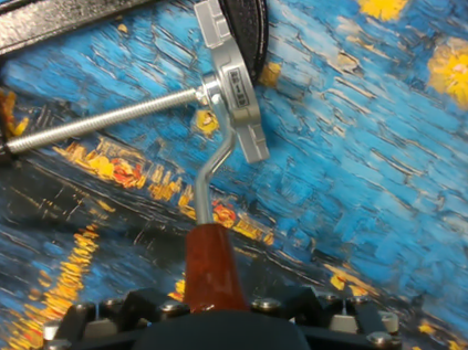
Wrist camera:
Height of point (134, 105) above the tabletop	2.2 centimetres
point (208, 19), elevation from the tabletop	2.9 centimetres
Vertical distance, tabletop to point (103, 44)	0.0 centimetres
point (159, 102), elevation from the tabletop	2.4 centimetres
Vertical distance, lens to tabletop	46.6 centimetres
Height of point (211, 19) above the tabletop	2.9 centimetres
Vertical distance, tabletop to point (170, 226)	0.0 centimetres
